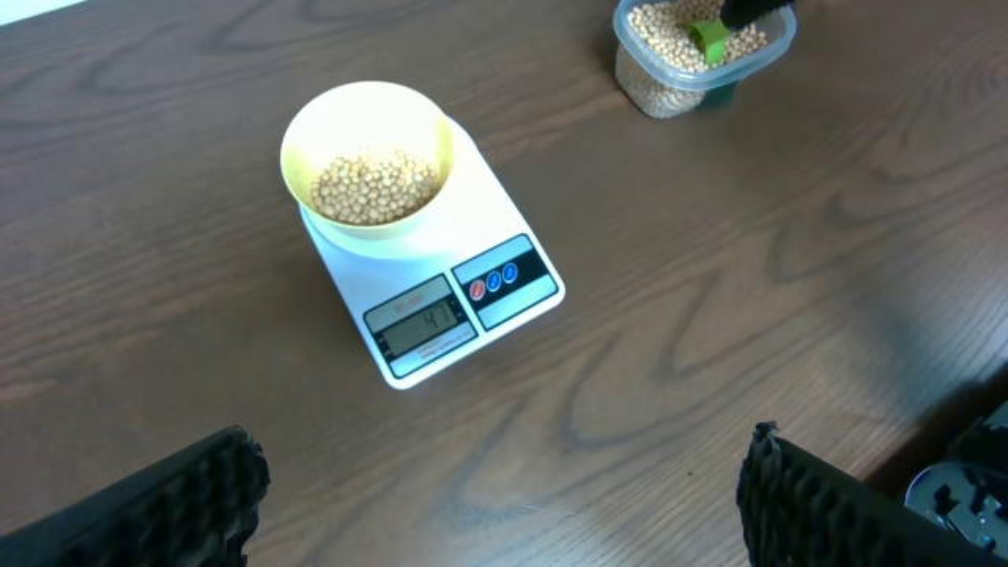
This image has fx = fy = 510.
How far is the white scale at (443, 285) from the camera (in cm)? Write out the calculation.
Physical size ≈ 14.8 cm
Edge pixels: (347, 303), (515, 207)
Size in pixels = √((515 − 347)² + (303 − 207)²) = 193 px
Depth = focal length × physical size / size in pixels = 510 × 14.8 / 193 = 39.1 cm
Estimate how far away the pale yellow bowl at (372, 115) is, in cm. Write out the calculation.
Physical size ≈ 11.6 cm
Edge pixels: (282, 169), (452, 153)
Size in pixels = √((452 − 282)² + (169 − 153)²) = 171 px
Depth = focal length × physical size / size in pixels = 510 × 11.6 / 171 = 34.6 cm
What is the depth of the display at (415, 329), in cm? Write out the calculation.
Physical size ≈ 5.1 cm
Edge pixels: (387, 344), (452, 311)
Size in pixels = √((452 − 387)² + (344 − 311)²) = 73 px
Depth = focal length × physical size / size in pixels = 510 × 5.1 / 73 = 35.6 cm
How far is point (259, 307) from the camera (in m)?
0.382
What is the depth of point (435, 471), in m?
0.351
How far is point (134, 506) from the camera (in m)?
0.067
